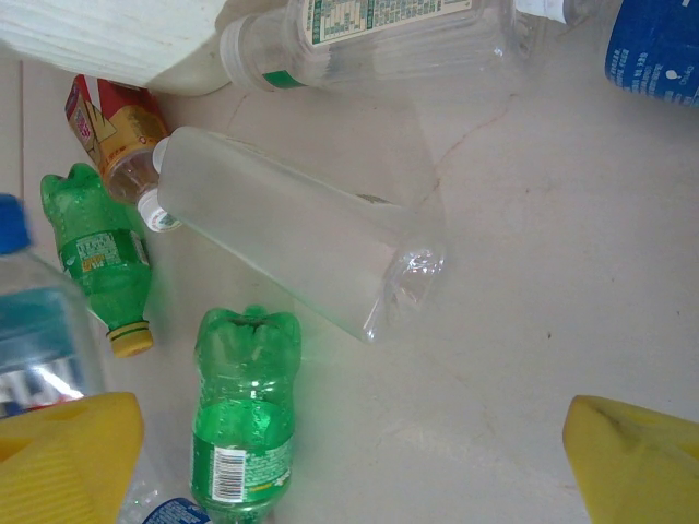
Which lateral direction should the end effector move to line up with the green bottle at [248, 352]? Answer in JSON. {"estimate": "left"}
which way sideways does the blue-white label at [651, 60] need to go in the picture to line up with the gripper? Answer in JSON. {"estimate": "left"}
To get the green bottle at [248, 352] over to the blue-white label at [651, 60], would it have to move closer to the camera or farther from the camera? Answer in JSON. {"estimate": "closer"}
